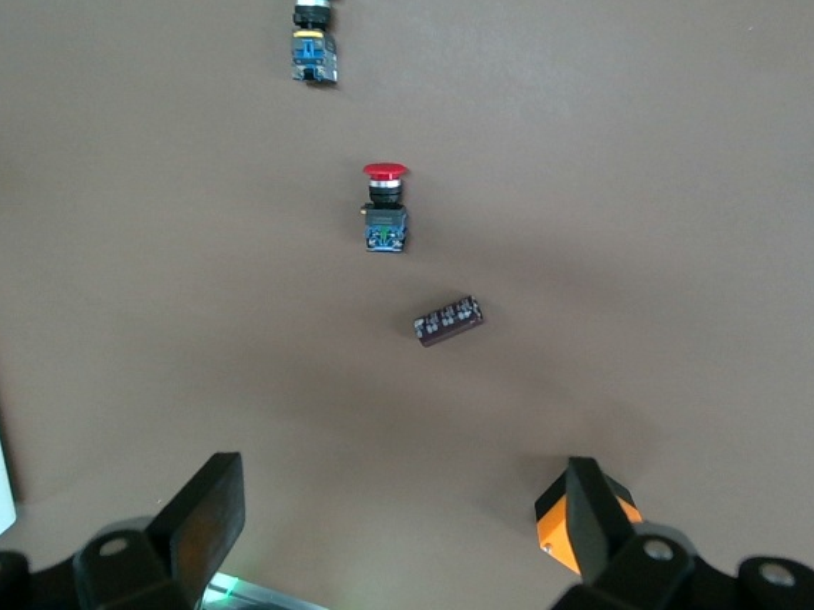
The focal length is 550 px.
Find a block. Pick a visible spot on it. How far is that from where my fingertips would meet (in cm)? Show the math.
Where the fingertips would meet: pixel (410, 471), depth ≈ 16.4 cm
Block: pixel (449, 319), depth ≈ 52.6 cm
Forward = object depth - fingertip depth = 52.6 - 16.4 = 36.2 cm
Right of the fingertips ≈ 1.4 cm
Down from the fingertips ≈ -1.2 cm
Distance = sqrt(forward^2 + right^2 + down^2) = sqrt(36.2^2 + 1.4^2 + (-1.2)^2) = 36.2 cm
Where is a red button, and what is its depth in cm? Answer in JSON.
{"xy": [385, 205], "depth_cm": 50.1}
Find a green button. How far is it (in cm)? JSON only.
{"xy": [311, 32], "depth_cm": 45.3}
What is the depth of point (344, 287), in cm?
54.7
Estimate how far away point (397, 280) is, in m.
0.542
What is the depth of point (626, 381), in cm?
55.4
